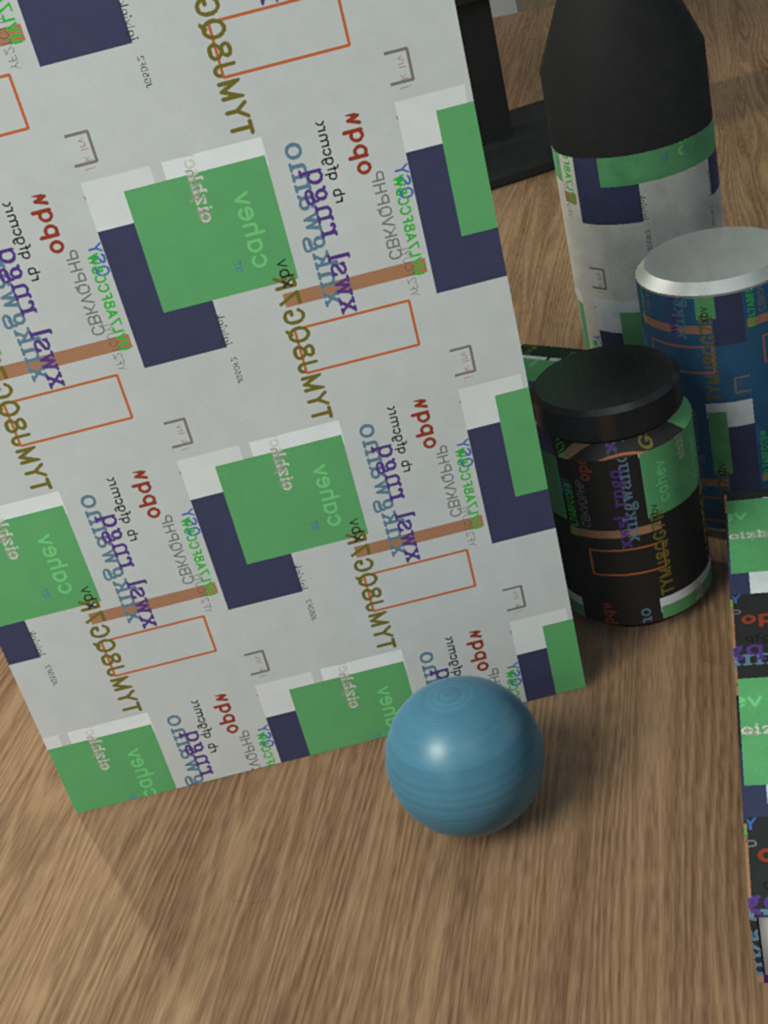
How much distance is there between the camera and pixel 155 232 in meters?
0.437

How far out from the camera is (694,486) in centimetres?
54.7

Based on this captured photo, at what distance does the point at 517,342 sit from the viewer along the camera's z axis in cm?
46.9

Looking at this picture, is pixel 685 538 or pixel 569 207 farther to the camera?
pixel 569 207

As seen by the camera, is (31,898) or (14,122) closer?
(14,122)

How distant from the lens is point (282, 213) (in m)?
0.438

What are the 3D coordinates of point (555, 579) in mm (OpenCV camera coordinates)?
(65, 26, 518)

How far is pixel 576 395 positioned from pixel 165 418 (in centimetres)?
16.3

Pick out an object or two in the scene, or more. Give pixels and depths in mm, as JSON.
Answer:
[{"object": "jar", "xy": [623, 483], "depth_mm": 529}]

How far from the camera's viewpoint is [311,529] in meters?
0.496

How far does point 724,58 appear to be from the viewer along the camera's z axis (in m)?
1.265

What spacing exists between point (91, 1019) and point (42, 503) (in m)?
0.175

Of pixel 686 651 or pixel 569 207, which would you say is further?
pixel 569 207

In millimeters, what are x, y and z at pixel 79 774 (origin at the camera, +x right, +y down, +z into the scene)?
(-120, 103, 539)

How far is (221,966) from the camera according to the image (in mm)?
464

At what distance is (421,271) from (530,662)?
0.168 m

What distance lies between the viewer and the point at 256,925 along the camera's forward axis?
476mm

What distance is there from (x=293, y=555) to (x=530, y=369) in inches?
8.41
